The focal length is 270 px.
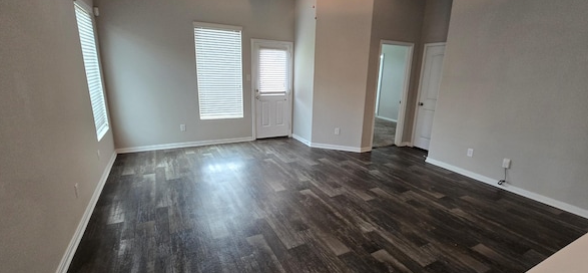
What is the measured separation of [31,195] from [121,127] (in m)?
3.18

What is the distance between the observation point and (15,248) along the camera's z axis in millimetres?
1487

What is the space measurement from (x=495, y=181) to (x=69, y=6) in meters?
5.55

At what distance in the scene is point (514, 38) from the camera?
130 inches

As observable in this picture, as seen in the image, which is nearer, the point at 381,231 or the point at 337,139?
the point at 381,231

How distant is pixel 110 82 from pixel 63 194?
108 inches

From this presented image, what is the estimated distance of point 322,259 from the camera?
7.14 feet

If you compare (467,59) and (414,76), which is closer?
(467,59)

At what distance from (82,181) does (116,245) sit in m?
0.84

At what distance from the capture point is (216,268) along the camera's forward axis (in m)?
2.05

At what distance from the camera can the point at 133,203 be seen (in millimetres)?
2999

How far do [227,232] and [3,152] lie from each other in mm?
1612

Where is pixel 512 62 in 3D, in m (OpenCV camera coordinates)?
(2.75, -0.93, 3.35)

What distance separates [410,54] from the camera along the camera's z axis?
5.05 meters

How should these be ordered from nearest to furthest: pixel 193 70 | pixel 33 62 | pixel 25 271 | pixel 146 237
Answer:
pixel 25 271 → pixel 33 62 → pixel 146 237 → pixel 193 70

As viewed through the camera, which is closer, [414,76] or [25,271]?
[25,271]

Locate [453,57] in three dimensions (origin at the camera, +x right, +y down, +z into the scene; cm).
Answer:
(239, -118, 401)

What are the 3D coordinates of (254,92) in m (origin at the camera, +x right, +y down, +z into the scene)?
(-0.78, -0.88, 5.45)

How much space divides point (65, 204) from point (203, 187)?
1.42 metres

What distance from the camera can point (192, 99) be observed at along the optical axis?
4.98 m

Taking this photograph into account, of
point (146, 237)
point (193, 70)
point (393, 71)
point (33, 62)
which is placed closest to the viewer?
point (33, 62)

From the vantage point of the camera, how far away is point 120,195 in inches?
125

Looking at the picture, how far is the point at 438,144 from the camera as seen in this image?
173 inches
